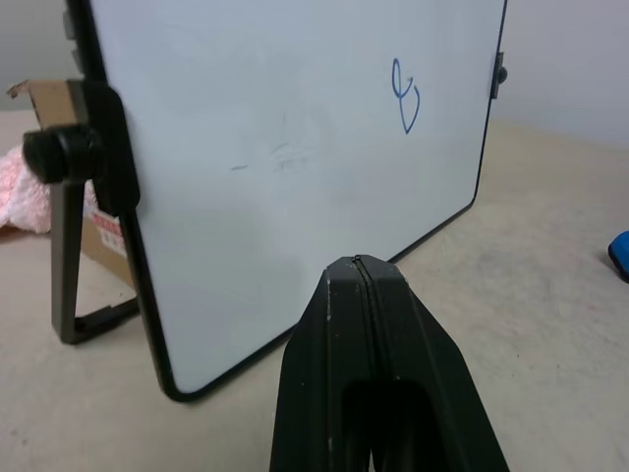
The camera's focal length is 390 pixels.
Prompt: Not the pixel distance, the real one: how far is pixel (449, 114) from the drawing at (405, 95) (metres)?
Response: 0.060 m

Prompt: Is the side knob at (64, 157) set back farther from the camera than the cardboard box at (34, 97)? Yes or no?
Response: no

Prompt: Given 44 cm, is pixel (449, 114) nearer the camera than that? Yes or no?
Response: yes

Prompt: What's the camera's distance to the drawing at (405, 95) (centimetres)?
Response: 19.9 cm

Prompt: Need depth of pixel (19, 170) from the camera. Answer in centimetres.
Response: 24.5 cm

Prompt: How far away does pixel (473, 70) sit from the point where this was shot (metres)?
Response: 0.253 m

